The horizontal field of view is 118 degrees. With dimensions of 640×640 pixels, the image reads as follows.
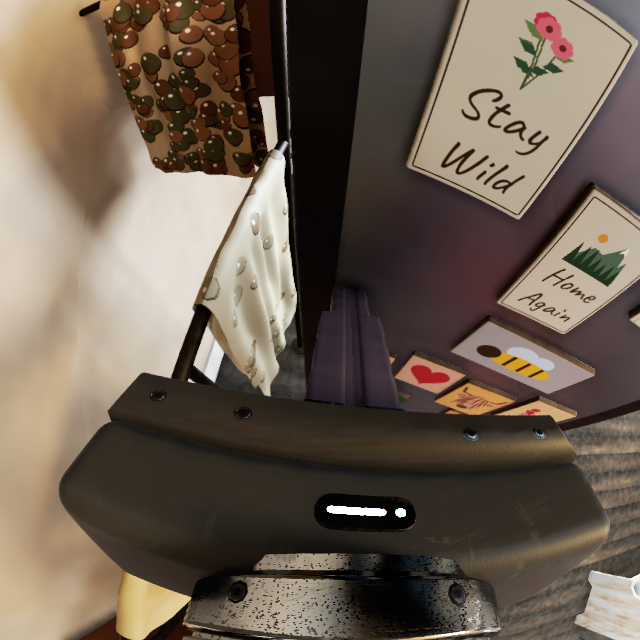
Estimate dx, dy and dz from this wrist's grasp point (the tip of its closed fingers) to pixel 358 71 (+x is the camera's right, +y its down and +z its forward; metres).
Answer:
(-0.005, -0.074, -0.126)

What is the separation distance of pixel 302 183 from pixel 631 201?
0.146m

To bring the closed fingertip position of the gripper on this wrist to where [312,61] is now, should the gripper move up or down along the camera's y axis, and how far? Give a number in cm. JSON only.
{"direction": "up", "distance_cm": 8.1}

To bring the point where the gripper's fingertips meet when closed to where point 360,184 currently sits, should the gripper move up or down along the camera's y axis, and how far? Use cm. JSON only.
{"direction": "up", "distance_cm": 4.9}

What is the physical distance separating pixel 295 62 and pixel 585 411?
0.333m

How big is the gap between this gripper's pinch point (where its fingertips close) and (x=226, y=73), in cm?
51.6

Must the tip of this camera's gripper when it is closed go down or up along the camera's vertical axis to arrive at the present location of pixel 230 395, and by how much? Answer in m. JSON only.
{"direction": "down", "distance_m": 0.030}

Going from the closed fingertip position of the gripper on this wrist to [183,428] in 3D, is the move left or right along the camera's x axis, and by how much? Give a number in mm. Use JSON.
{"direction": "left", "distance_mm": 50}

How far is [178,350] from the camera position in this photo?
114.8 cm

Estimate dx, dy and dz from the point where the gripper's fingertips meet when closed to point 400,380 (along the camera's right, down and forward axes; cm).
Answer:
(6.7, 7.5, 11.2)

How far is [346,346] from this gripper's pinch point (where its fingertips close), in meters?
0.080

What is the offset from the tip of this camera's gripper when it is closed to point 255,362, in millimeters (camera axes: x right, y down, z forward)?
(-156, 101, 438)

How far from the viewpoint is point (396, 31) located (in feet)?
0.207

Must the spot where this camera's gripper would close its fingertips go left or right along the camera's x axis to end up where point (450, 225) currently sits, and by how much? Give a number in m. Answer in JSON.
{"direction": "right", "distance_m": 0.039}

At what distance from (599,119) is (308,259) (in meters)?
0.174

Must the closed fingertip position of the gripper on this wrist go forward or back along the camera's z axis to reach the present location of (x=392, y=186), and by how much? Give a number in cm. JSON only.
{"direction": "back", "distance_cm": 8.7}

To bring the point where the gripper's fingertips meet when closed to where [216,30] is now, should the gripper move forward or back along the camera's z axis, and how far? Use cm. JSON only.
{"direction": "forward", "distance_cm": 12.9}

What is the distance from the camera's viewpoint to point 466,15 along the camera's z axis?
0.047m

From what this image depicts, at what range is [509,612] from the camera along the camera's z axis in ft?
3.209

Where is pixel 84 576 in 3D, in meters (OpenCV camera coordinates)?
(-0.741, 0.808, 0.525)
